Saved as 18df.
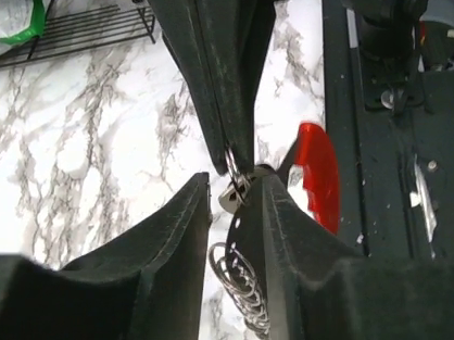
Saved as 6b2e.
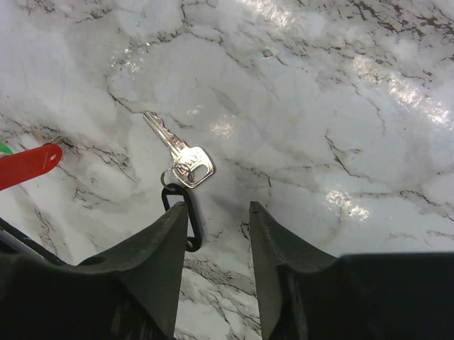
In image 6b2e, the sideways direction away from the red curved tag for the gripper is right.
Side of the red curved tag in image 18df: right.
